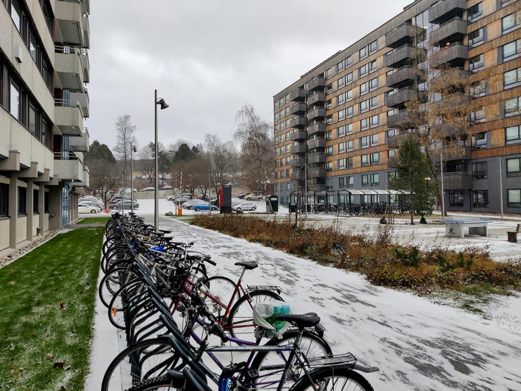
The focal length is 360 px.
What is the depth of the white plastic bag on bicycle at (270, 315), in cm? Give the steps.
Endpoints: (252, 313), (290, 313)
Physical size ≈ 27.7 cm
Size in the image = 290 - 252 = 38 px
Distance from the camera = focal length × physical size / size in the image = 360 × 27.7 / 38 = 262.4 cm
